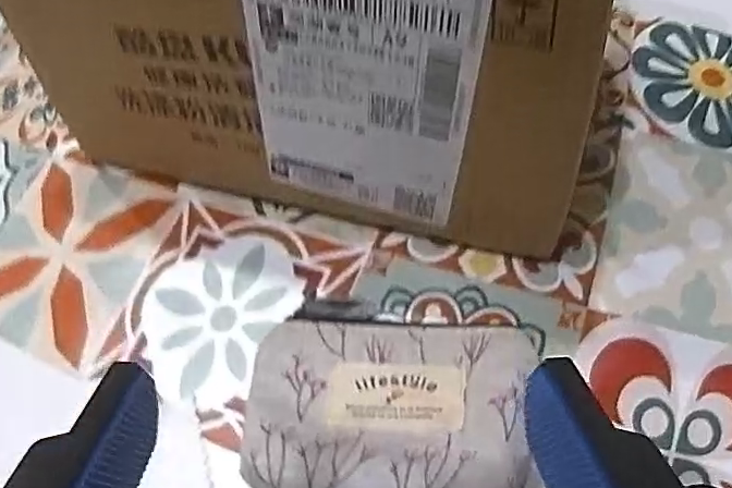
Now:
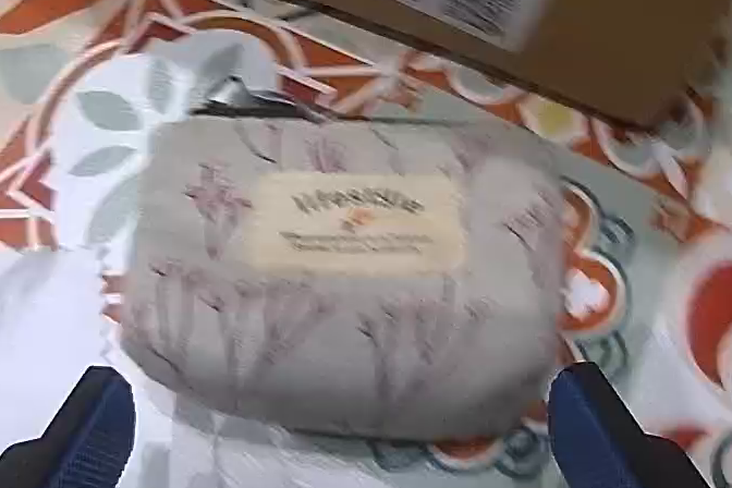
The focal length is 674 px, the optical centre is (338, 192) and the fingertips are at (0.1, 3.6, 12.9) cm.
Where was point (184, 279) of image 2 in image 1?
[282, 434]
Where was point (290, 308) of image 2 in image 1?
[347, 454]
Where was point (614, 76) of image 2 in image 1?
[517, 229]
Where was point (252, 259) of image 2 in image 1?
[325, 421]
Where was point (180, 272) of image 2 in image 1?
[279, 430]
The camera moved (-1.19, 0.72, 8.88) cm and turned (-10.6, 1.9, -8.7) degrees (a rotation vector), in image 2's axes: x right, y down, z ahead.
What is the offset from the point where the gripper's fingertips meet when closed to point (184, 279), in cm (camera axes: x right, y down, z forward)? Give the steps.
Match in image 1: (282, 434)
Lens distortion: too large to triangulate
Estimated depth ≈ 13.2 cm
Right of the camera = (x - centre x) · depth / focal length = (184 - 338) · 13.2 / 674 = -3.0 cm
Down from the camera = (y - centre y) · depth / focal length = (279 - 192) · 13.2 / 674 = 1.7 cm
From the fingertips = (right, down, depth) - fingertips = (-3.0, 1.7, 13.2) - (0.1, 3.6, 12.9) = (-3.1, -1.9, 0.3) cm
Would the fingertips close on that exact spot? maybe
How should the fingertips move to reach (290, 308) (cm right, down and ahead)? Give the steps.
Match in image 1: (347, 454)
Lens distortion: too large to triangulate
Estimated depth ≈ 12.7 cm
Right of the camera = (x - centre x) · depth / focal length = (290 - 338) · 12.7 / 674 = -0.9 cm
Down from the camera = (y - centre y) · depth / focal length = (308 - 192) · 12.7 / 674 = 2.2 cm
From the fingertips = (right, down, depth) - fingertips = (-0.9, 2.2, 12.7) - (0.1, 3.6, 12.9) = (-1.0, -1.4, -0.2) cm
Would the fingertips close on that exact spot? maybe
